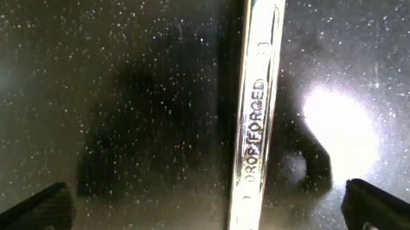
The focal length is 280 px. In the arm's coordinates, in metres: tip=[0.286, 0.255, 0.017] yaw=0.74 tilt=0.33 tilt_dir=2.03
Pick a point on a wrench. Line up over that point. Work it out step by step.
Wrench: pixel (255, 112)
Where the gripper would land: (201, 187)
Error right in the picture ≈ 0.018 m
Error up in the picture ≈ 0.029 m
Picture right, in the arm's axes = (cos(yaw), sin(yaw)) = (cos(0.74), sin(0.74)) = (0.738, 0.674)
Picture up, in the arm's axes = (-sin(yaw), cos(yaw)) = (-0.674, 0.738)
Move = error right × picture right + error up × picture up = 0.018 × (0.738, 0.674) + 0.029 × (-0.674, 0.738) = (-0.006, 0.034) m
Goal = tip + move = (0.286, 0.255) + (-0.006, 0.034) = (0.280, 0.289) m
Length of the move = √((-0.006)² + 0.034²) = 0.035 m
Lined up before moving (within 0.02 m)? 0.035 ≥ 0.02, so no
